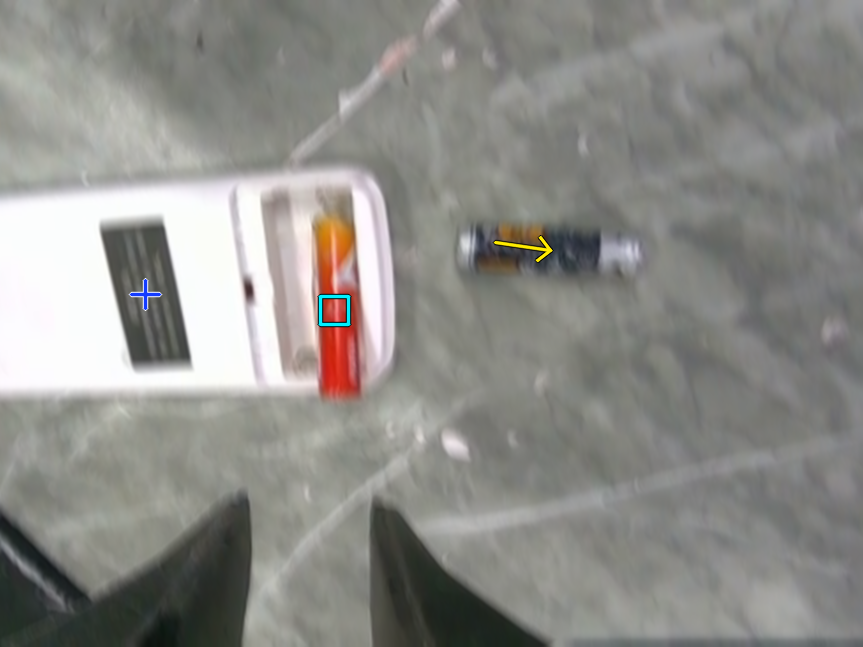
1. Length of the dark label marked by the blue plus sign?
36 mm
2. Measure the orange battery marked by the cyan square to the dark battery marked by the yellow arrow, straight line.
52 mm
